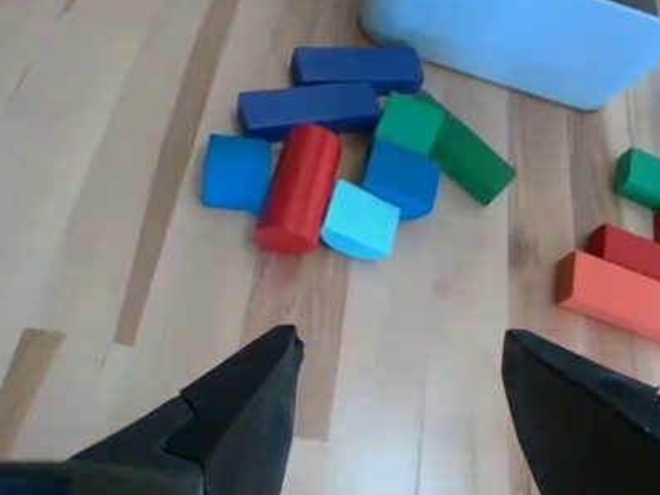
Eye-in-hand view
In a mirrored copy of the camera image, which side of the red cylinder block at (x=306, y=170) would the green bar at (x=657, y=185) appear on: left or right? left
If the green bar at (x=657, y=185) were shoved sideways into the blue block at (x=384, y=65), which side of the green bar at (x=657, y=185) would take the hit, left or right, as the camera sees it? left
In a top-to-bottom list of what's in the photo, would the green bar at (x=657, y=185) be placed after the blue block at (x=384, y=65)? yes
